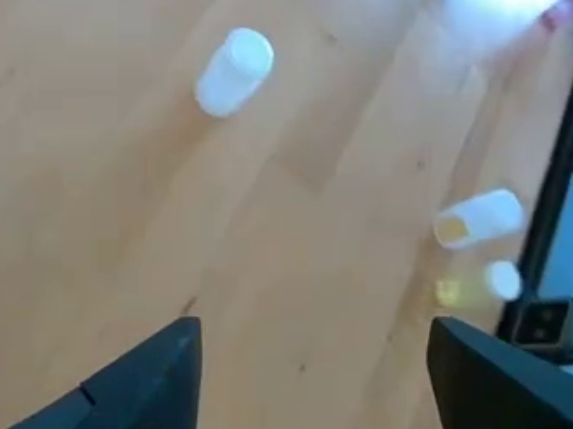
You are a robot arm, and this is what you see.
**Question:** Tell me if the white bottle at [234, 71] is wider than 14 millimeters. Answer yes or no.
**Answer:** yes

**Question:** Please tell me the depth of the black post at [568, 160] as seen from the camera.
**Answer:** It's 543 millimeters away.

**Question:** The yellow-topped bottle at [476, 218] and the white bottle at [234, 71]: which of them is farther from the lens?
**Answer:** The yellow-topped bottle is farther.

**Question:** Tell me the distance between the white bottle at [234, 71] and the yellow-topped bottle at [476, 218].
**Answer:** Looks like 207 millimeters.

